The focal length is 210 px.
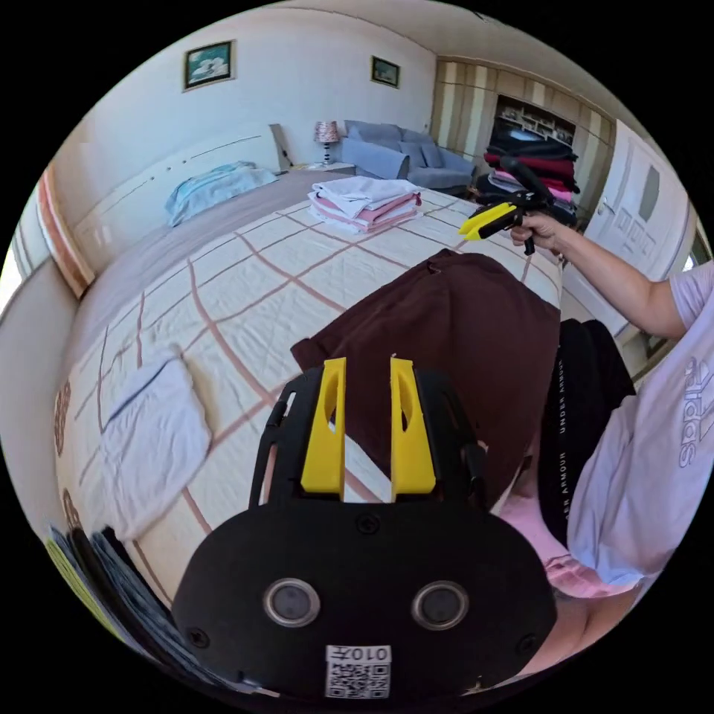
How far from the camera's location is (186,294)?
43.3cm

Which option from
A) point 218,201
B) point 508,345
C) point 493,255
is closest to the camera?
point 508,345

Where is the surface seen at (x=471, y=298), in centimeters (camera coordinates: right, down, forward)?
(22.3, -13.4, 37.6)

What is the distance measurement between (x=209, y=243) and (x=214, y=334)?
21.78 inches

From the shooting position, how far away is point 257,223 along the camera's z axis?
2.140 feet

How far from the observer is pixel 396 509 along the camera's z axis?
5.0 centimetres

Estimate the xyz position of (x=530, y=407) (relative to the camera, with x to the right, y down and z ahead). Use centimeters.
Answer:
(27.8, 6.9, 27.1)

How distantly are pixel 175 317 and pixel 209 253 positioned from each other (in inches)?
12.59

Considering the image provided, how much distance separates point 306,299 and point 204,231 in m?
0.858

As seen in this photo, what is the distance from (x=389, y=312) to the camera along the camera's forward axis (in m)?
0.359

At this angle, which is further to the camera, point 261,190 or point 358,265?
point 261,190

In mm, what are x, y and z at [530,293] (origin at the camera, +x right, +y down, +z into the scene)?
(408, -172, 385)

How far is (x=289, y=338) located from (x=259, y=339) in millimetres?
59

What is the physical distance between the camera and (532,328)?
0.340m

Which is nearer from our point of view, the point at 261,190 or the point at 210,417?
the point at 210,417

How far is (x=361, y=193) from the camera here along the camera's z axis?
477 millimetres

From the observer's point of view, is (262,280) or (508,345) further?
(262,280)

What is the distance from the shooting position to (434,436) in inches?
2.99

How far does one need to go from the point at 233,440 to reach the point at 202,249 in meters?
0.747

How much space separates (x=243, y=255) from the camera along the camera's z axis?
51.4cm

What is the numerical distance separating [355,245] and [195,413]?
529mm

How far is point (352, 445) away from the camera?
0.835 feet

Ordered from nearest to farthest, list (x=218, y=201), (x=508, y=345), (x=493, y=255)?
(x=508, y=345), (x=493, y=255), (x=218, y=201)
